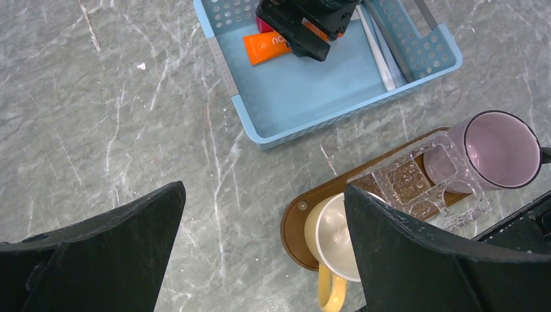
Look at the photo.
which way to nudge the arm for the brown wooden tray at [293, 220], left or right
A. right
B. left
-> A. right
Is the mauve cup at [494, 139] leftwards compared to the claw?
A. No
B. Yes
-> A. No
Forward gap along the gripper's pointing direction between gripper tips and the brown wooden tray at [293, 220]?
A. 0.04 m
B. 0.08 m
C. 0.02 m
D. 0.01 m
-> B. 0.08 m
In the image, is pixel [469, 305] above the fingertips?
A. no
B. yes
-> A. no
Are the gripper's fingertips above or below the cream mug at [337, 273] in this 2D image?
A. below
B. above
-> B. above
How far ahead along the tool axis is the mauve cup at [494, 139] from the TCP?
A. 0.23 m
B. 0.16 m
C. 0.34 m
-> B. 0.16 m
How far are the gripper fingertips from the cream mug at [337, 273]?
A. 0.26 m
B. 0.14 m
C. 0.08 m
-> B. 0.14 m
